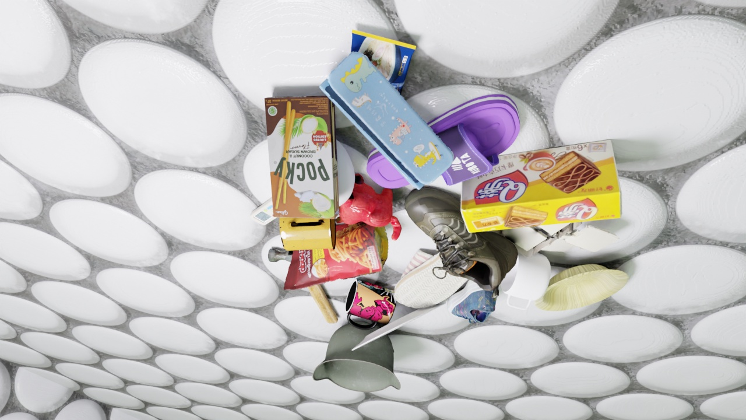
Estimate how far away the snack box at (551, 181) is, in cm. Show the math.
Opposite edges: (461, 196), (618, 179)
True size across the line of sight ≈ 24.7 cm
Size in the image = sqrt((618 - 461)^2 + (196 - 179)^2) = 158 px
Focal length ≈ 530 px
Distance from the camera = focal length * true size / size in the image = 530 * 24.7 / 158 = 82.9 cm
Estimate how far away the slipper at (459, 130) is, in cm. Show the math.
Opposite edges: (374, 182), (517, 109)
True size across the line of sight ≈ 25.0 cm
Size in the image = sqrt((517 - 374)^2 + (182 - 109)^2) = 161 px
Distance from the camera = focal length * true size / size in the image = 530 * 25.0 / 161 = 82.3 cm
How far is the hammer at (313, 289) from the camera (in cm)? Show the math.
Opposite edges: (270, 248), (338, 319)
True size across the line of sight ≈ 23.6 cm
Size in the image = sqrt((338 - 270)^2 + (319 - 248)^2) = 98 px
Distance from the camera = focal length * true size / size in the image = 530 * 23.6 / 98 = 127.6 cm
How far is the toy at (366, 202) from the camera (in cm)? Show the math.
Opposite edges: (340, 205), (400, 234)
True size across the line of sight ≈ 12.0 cm
Size in the image = sqrt((400 - 340)^2 + (234 - 205)^2) = 67 px
Distance from the camera = focal length * true size / size in the image = 530 * 12.0 / 67 = 94.9 cm
